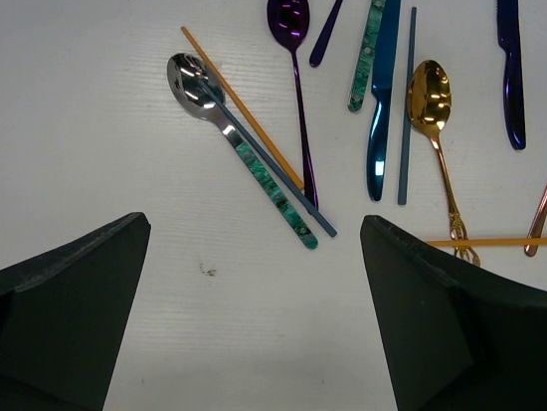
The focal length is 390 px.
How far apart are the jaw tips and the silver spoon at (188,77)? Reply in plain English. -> Straight-line range from the fingertips to the silver spoon at (188,77): 8.7 in.
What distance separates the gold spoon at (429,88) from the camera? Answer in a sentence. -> Relative to the camera, the gold spoon at (429,88) sits at a depth of 13.2 in.
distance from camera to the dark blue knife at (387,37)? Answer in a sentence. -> The distance from the camera to the dark blue knife at (387,37) is 14.2 in.
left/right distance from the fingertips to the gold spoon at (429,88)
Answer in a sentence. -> Seen from the wrist camera, the gold spoon at (429,88) is offset from the fingertips by 5.7 in to the right.
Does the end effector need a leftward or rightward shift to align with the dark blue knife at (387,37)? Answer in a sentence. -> To center on the dark blue knife at (387,37), the arm must translate right.
